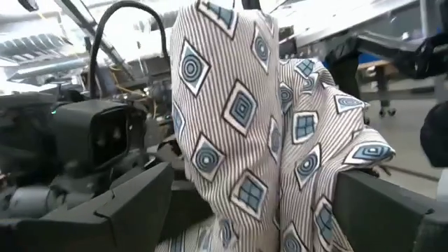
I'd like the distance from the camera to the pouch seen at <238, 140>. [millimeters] The depth is 101mm.
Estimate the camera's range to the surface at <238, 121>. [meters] Looks like 0.101m.
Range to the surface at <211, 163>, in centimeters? 10.2cm from the camera.
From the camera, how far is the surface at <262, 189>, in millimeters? It's roughly 106mm from the lens.
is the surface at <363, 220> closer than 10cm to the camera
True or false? True
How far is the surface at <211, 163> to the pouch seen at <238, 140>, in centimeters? Looks like 1.6cm.
